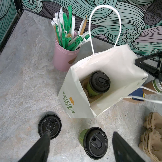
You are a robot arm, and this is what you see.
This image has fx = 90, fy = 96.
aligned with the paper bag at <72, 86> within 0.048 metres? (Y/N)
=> Y.
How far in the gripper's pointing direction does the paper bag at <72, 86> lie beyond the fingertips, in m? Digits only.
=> 0.134
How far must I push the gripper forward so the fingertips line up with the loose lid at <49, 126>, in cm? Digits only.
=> 18.3
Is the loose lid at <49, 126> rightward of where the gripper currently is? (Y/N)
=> N.
